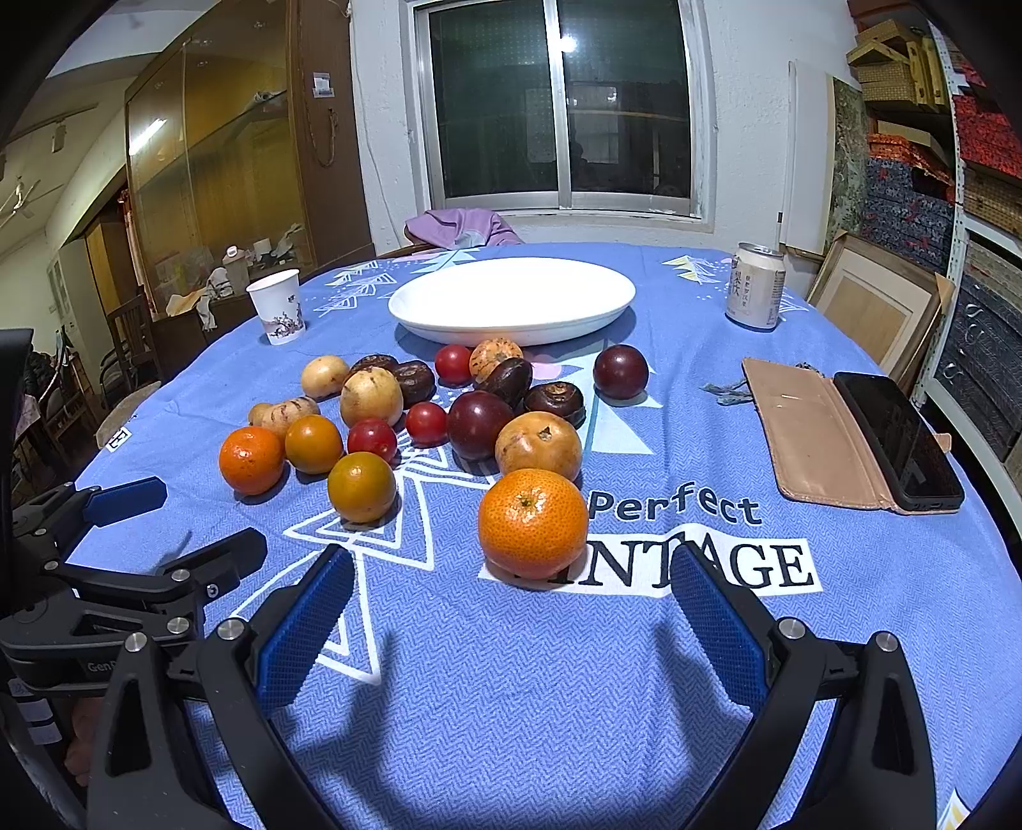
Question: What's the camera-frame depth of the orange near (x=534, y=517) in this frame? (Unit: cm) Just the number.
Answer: 14.8

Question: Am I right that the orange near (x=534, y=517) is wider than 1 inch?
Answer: Yes

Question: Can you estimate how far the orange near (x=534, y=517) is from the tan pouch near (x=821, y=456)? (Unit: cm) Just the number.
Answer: 20.1

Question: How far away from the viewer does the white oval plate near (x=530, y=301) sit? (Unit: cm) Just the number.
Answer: 42.7

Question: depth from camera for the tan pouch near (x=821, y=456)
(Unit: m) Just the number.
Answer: 0.200

